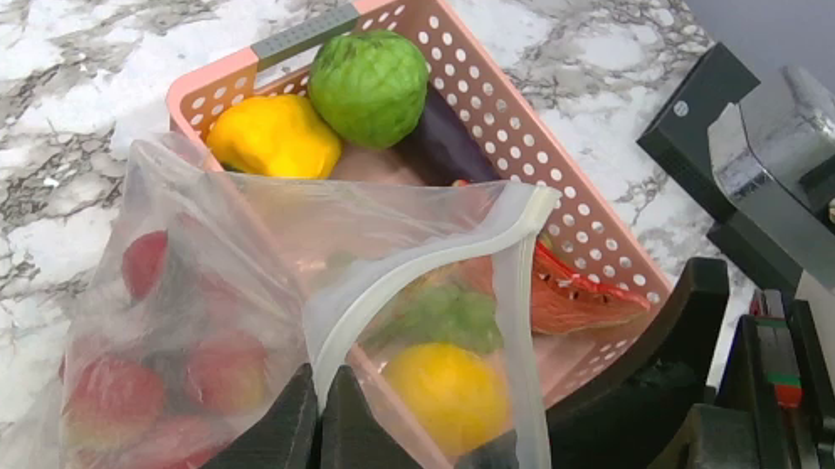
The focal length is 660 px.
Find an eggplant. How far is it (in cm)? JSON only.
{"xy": [451, 143], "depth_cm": 45.2}
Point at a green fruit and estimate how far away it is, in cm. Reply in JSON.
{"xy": [368, 86], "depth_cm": 38.0}
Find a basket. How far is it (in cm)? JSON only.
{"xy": [553, 170], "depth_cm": 44.2}
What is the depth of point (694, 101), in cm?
59.3
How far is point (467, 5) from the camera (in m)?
0.569
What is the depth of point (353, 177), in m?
0.468
